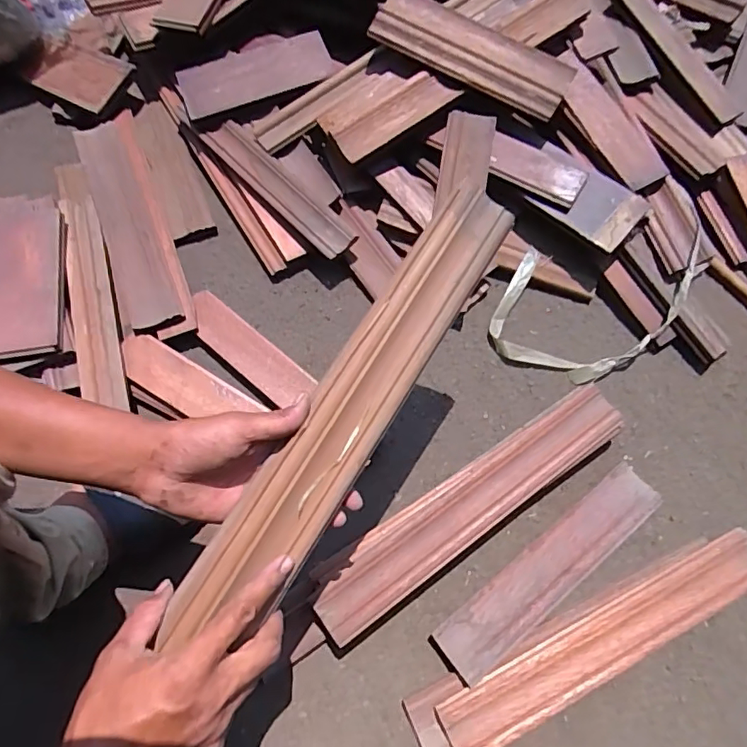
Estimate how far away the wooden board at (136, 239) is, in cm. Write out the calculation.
Opposite edges: (99, 126), (157, 328)
Physical size ≈ 28.2 cm
Size in pixels = √((157 - 99)² + (328 - 126)²) = 210 px
Focal length ≈ 530 px
Depth = focal length · physical size / size in pixels = 530 · 28.2 / 210 = 71.2 cm
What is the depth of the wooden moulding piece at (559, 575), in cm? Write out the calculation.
Opposite edges: (449, 662), (647, 484)
Physical size ≈ 29.7 cm
Size in pixels = √((647 - 449)² + (662 - 484)²) = 266 px
Depth = focal length · physical size / size in pixels = 530 · 29.7 / 266 = 59.2 cm
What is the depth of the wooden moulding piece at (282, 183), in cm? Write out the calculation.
Opposite edges: (216, 129), (346, 249)
Physical size ≈ 24.2 cm
Size in pixels = √((346 - 216)² + (249 - 129)²) = 177 px
Depth = focal length · physical size / size in pixels = 530 · 24.2 / 177 = 72.5 cm
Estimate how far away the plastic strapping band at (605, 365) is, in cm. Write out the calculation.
Opposite edges: (487, 336), (701, 270)
Physical size ≈ 29.8 cm
Size in pixels = √((701 - 487)² + (336 - 270)²) = 224 px
Depth = focal length · physical size / size in pixels = 530 · 29.8 / 224 = 70.5 cm
